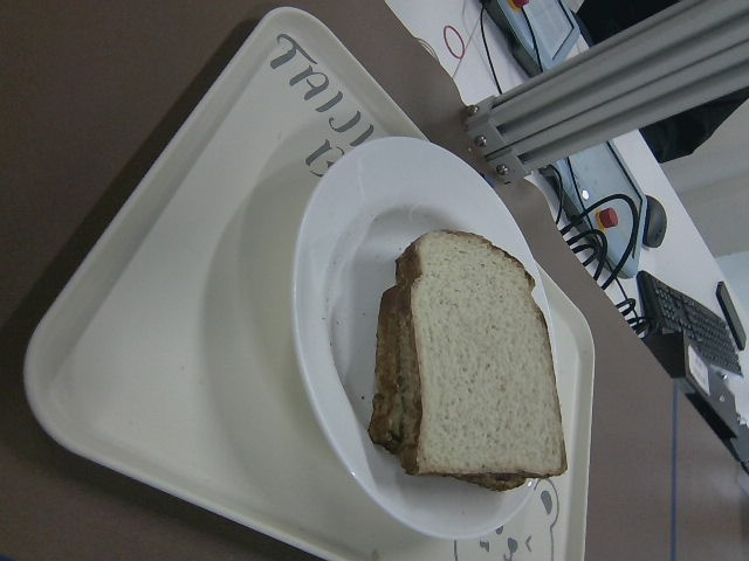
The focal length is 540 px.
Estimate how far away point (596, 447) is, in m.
0.472
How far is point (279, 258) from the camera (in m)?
0.274
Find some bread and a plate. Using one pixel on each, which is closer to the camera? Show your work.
Bread: pixel (466, 402), depth ≈ 28.3 cm
Plate: pixel (396, 189), depth ≈ 32.8 cm
Depths: 28.3 < 32.8
Answer: bread
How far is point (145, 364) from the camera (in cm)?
21.7
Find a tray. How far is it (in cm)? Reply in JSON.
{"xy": [162, 374], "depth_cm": 22.0}
